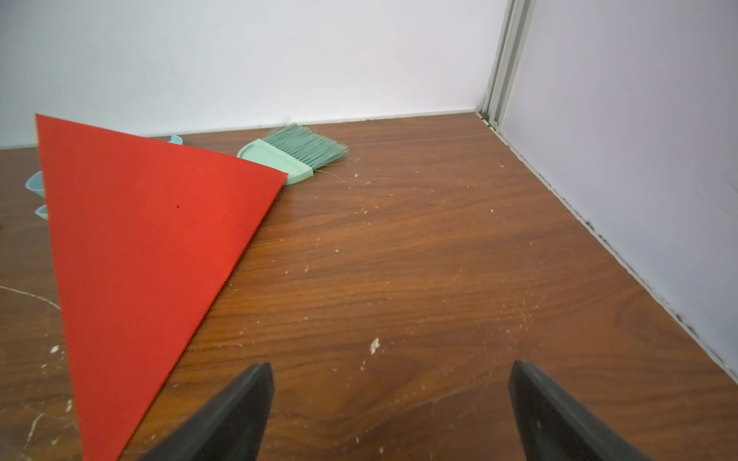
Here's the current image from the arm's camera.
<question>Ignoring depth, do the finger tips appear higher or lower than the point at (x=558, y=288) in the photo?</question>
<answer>lower</answer>
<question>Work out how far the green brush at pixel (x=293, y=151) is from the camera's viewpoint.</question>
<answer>37.8 cm</answer>
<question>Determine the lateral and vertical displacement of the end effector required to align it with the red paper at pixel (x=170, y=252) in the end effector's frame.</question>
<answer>left 17.8 cm, then down 2.4 cm</answer>
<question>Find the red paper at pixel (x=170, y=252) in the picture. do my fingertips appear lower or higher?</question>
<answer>lower</answer>
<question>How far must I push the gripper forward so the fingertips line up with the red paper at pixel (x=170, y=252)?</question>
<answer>12.3 cm</answer>
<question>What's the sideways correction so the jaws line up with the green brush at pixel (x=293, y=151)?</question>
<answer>left 13.0 cm</answer>
